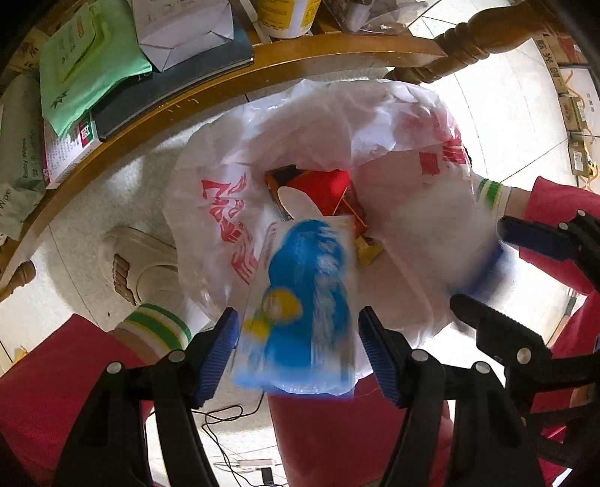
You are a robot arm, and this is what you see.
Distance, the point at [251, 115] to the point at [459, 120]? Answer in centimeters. My estimate is 51.4 cm.
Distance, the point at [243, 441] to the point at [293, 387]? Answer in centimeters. My estimate is 70.0 cm.
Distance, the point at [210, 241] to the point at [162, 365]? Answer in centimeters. My estimate is 9.4 cm.
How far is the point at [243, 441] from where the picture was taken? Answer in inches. Roughly 20.5 in from the viewpoint.
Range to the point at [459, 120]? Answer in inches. Roughly 14.2 in from the viewpoint.
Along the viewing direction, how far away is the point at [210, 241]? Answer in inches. Somewhere near 5.7 in.
